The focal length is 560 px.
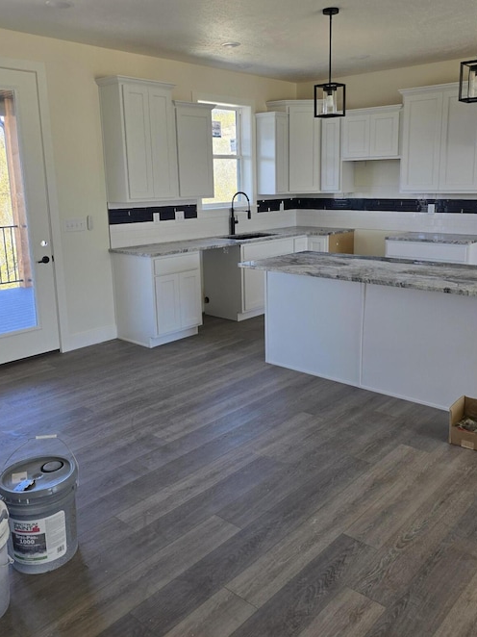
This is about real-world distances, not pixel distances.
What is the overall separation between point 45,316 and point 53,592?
3.09m

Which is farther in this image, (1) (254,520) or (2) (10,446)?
(2) (10,446)

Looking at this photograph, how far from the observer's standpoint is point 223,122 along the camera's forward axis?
6.41m

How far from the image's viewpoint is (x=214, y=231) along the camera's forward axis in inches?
247

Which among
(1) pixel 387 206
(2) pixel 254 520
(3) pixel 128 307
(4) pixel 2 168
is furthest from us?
(1) pixel 387 206

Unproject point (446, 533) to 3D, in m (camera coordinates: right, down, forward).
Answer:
(0.91, 0.94, 2.47)

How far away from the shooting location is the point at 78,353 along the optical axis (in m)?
5.09

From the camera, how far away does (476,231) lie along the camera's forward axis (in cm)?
585

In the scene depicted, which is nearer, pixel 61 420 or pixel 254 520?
pixel 254 520

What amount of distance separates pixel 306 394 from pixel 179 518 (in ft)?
5.32

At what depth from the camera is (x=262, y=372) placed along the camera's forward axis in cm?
447

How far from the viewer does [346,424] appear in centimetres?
352

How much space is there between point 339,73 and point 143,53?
240cm

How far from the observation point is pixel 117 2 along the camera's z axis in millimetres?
3620

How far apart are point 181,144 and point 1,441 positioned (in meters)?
3.28

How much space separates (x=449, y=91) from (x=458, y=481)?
161 inches

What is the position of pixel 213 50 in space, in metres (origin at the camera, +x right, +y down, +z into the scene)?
(-0.23, -2.50, 5.09)

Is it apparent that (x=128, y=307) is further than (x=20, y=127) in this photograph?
Yes

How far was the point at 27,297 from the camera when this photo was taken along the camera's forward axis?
4767 mm

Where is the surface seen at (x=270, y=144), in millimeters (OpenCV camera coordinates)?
(381, -2051, 6489)

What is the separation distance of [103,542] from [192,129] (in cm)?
418

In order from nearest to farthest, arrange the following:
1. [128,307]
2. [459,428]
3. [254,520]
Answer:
1. [254,520]
2. [459,428]
3. [128,307]

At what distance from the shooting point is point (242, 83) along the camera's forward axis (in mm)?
6296
